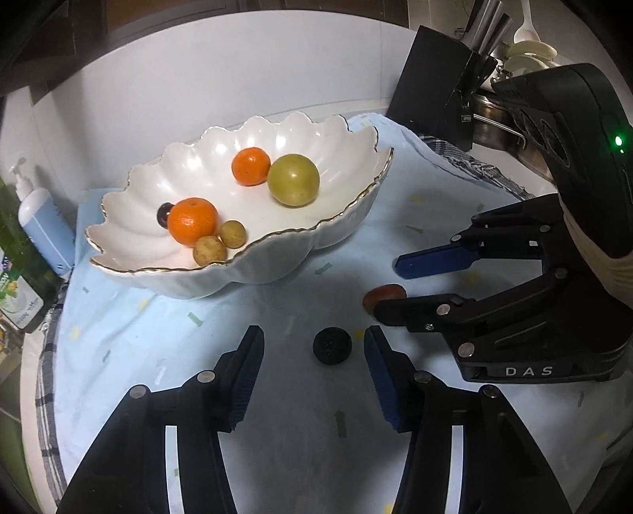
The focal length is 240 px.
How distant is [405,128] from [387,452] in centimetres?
43.8

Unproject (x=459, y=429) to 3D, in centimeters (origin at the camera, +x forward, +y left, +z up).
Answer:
(9.6, -8.2, -9.0)

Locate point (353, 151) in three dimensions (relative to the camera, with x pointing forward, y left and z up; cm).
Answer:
(22.2, -4.0, 11.8)

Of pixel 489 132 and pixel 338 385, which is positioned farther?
pixel 489 132

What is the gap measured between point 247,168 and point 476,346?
0.26 m

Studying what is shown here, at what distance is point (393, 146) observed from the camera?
332mm

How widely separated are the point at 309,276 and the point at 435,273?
0.297 ft

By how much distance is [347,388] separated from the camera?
0.405ft

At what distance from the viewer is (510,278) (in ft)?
0.52

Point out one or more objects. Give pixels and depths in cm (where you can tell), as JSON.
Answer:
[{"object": "light blue cloth", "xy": [277, 415], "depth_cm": 11.5}, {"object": "green round fruit", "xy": [293, 180], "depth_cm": 19.9}, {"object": "white scalloped bowl", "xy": [340, 233]}, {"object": "red oval fruit", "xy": [384, 297]}, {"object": "black knife block", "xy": [439, 87], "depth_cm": 27.3}, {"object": "blue pump bottle", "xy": [44, 229]}]

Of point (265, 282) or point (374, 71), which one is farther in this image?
point (374, 71)

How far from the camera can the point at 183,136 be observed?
273 mm

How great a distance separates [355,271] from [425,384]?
4.50 inches

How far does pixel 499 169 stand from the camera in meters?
0.31

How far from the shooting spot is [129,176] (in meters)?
0.21

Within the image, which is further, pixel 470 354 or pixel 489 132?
pixel 489 132

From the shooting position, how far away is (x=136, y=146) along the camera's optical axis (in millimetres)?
236

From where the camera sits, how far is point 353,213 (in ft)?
0.43
